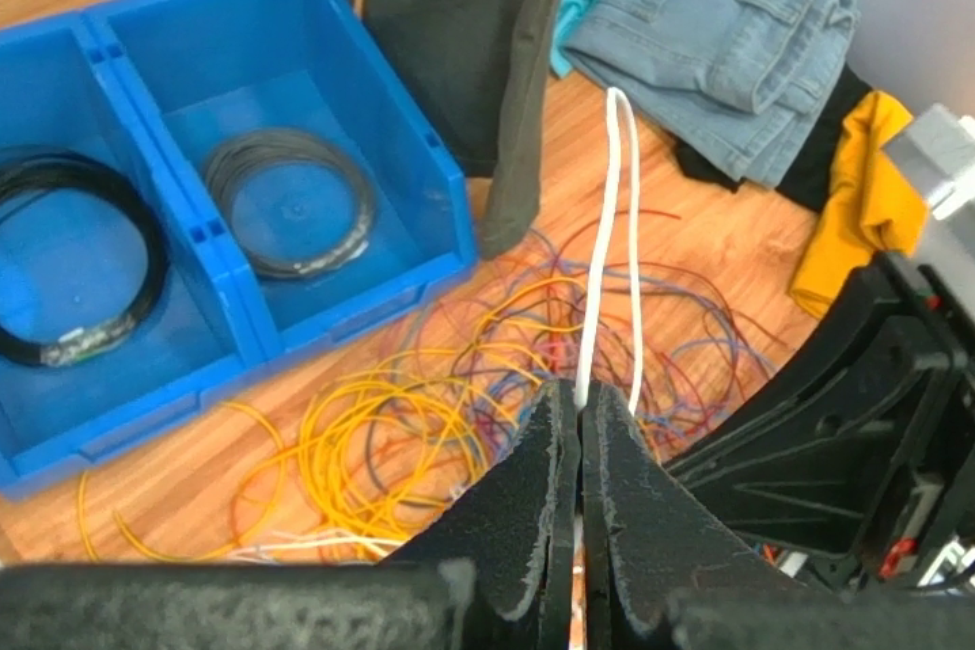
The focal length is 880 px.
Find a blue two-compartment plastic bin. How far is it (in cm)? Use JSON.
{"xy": [232, 52], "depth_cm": 62.3}
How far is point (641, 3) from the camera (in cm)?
76.0
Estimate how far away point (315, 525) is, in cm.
55.2
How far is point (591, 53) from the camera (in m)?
0.748
